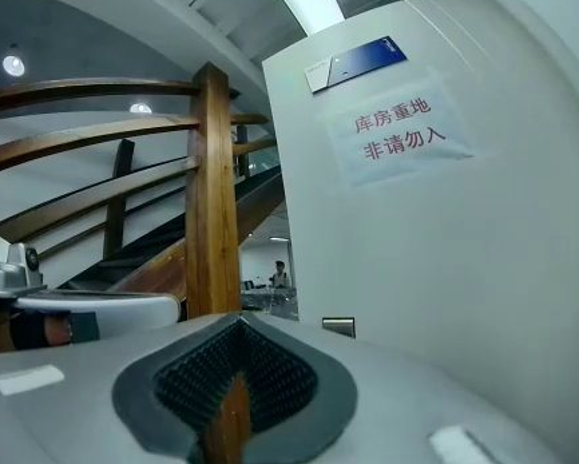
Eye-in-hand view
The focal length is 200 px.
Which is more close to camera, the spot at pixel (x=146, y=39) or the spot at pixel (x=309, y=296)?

The spot at pixel (x=309, y=296).

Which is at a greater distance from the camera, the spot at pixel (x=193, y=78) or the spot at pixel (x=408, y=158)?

The spot at pixel (x=193, y=78).

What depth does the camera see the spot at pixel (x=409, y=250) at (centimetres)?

About 39.7 cm.

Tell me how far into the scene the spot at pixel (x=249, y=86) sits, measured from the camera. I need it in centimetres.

About 104.8 cm.

